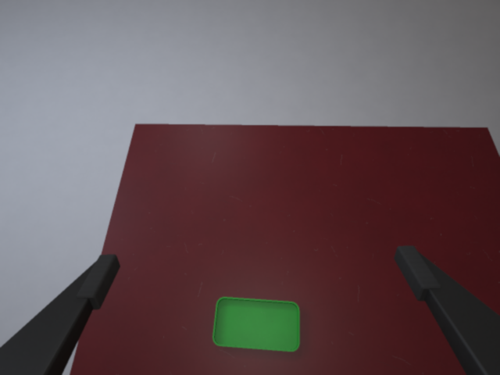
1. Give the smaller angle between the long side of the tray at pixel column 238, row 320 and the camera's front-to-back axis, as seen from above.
84°
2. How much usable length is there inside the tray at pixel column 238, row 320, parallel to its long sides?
4 inches
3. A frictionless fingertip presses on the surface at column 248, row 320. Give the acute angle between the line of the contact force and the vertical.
0°
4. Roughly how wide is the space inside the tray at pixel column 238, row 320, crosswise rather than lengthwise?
2 inches
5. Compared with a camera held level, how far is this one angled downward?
62°
